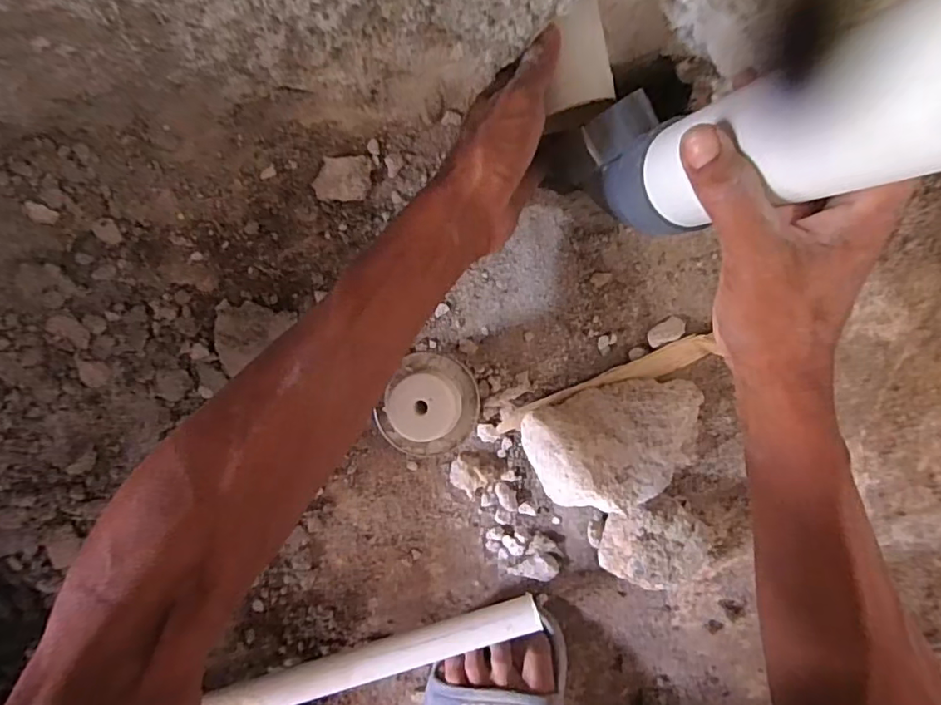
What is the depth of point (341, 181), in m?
0.359
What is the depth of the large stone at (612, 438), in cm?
40.0
